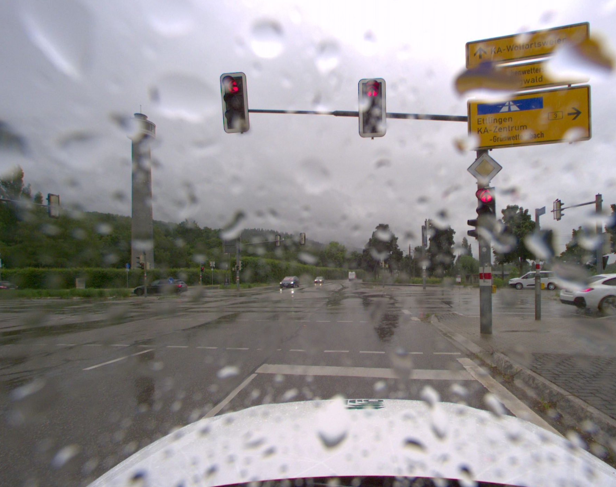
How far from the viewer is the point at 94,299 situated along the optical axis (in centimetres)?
2803

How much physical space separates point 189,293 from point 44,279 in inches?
931

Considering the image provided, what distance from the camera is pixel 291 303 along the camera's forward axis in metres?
17.2

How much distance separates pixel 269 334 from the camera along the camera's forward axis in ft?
27.4

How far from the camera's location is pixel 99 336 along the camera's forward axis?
9.42 meters

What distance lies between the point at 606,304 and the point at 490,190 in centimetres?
738

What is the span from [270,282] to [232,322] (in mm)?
44274

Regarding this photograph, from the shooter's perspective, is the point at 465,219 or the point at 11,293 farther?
the point at 11,293

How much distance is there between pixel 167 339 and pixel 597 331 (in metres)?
10.5

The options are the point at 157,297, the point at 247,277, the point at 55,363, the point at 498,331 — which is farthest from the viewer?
the point at 247,277

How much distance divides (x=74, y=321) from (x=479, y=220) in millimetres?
14193

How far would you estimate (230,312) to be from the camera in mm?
13892

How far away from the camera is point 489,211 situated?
734 centimetres

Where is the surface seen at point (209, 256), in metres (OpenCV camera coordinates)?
(-22.45, 3.35, 82.84)

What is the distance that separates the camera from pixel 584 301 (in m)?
10.5

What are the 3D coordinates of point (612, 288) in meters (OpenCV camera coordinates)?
(10.71, 1.52, 10.38)

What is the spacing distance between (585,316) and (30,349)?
50.6 feet

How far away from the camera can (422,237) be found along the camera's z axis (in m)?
31.2

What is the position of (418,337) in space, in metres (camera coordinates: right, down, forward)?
(2.60, 2.17, 7.41)

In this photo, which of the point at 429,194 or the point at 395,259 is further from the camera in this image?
the point at 395,259

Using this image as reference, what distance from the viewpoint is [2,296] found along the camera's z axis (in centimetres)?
3069

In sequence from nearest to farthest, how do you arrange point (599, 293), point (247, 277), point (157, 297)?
point (599, 293) < point (157, 297) < point (247, 277)

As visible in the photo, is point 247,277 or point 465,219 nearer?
point 465,219
